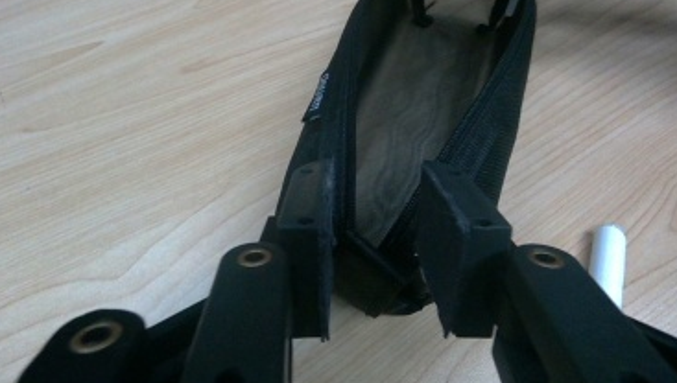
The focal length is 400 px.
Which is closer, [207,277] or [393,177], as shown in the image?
[207,277]

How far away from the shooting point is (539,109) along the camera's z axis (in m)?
0.226

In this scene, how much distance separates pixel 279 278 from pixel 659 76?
28.1 centimetres

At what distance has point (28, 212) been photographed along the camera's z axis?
193 mm

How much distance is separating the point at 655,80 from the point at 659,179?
0.248ft

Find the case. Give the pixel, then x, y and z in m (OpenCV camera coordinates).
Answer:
(427,100), at (0.051, -0.052, 0.228)

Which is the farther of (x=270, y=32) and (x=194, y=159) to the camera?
(x=270, y=32)

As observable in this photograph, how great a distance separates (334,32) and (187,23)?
0.324 feet

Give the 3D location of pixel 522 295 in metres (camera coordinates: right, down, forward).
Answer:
(0.031, 0.018, 0.068)

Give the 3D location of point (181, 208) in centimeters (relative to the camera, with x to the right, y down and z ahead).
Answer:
(-7.6, 0.8, 19.4)

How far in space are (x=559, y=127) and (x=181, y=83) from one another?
218 millimetres

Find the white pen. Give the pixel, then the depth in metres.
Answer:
(607,260), 0.172 metres

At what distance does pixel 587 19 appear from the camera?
0.267 m

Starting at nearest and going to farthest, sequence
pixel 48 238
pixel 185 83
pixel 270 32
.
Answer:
1. pixel 48 238
2. pixel 185 83
3. pixel 270 32

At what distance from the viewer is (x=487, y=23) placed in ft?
0.837

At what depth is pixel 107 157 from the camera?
0.209 m

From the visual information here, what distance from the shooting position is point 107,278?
17.7 centimetres

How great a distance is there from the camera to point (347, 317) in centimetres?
16.9

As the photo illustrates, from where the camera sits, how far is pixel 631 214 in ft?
0.633
